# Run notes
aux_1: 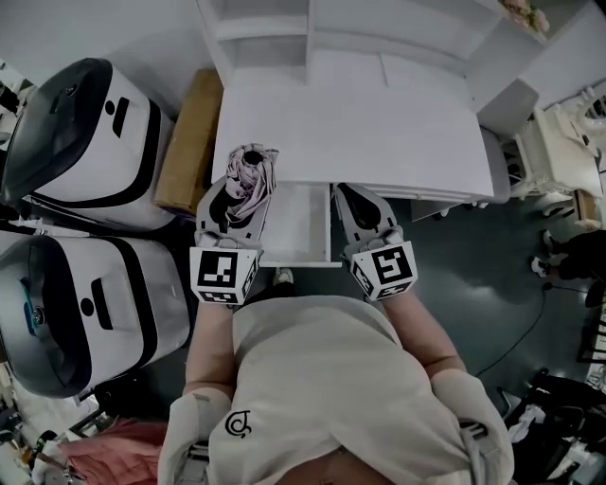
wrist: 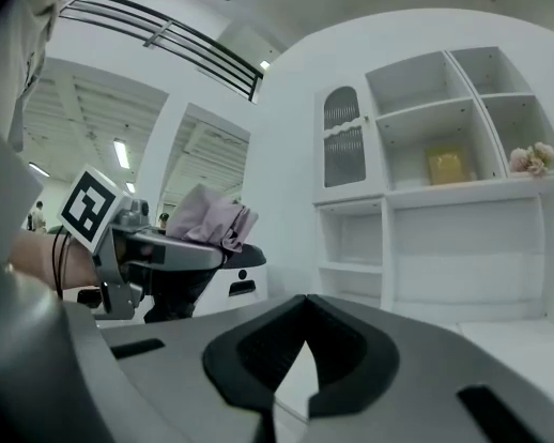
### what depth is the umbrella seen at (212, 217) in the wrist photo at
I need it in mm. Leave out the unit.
185

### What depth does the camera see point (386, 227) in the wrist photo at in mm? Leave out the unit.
448

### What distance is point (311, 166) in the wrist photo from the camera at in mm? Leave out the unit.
1035

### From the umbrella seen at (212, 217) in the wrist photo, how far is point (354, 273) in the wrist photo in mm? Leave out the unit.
750

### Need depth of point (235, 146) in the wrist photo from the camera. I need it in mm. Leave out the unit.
2534

